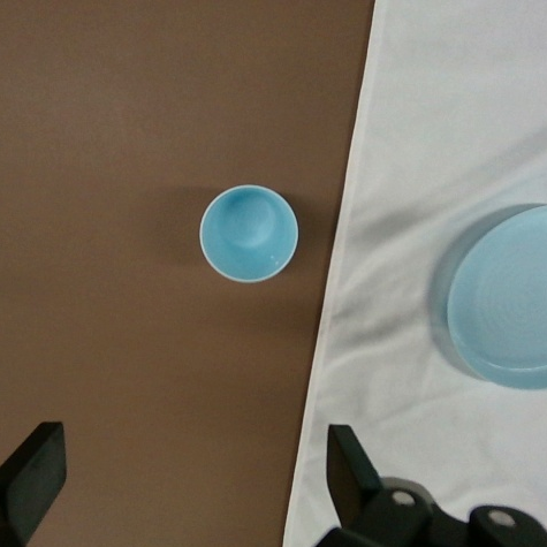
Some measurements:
**Question:** Straight-line distance, gripper fingertips to the blue plate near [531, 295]? I need it in centimetres. Tell me briefly.
**Answer:** 41.3 centimetres from the fingertips.

